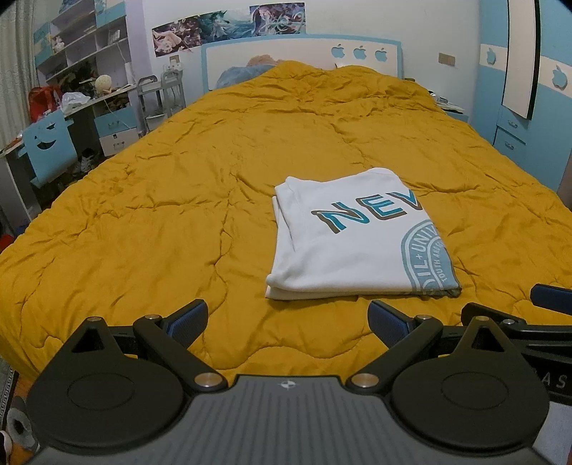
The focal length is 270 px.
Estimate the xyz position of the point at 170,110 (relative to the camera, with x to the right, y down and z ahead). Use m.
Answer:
(-0.891, -0.976, 1.723)

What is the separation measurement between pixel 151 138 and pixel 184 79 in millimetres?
1414

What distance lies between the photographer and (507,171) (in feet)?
1.961

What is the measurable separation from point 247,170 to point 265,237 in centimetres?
27.9

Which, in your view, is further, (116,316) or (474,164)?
(474,164)

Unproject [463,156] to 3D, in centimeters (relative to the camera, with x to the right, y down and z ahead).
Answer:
(55.4, -25.9, 67.6)

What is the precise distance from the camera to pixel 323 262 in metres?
0.322

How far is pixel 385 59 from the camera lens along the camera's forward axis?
1625 millimetres

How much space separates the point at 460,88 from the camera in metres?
1.671

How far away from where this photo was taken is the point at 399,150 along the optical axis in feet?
2.290

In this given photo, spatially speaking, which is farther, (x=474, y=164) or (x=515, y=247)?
(x=474, y=164)

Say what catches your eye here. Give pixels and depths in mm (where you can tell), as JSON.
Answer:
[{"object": "white T-shirt", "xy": [350, 236], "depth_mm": 361}, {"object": "blue chair", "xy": [50, 143]}, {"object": "blue wardrobe", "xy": [529, 107]}, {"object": "mustard quilt", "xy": [179, 200], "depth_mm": 525}]

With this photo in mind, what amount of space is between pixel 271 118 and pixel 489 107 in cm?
188.5

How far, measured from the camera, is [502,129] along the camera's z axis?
1.429m

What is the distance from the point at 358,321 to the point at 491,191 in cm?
53.0

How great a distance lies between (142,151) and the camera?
79.5 centimetres

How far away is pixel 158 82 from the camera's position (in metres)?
1.525

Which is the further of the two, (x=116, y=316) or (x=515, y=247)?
(x=515, y=247)
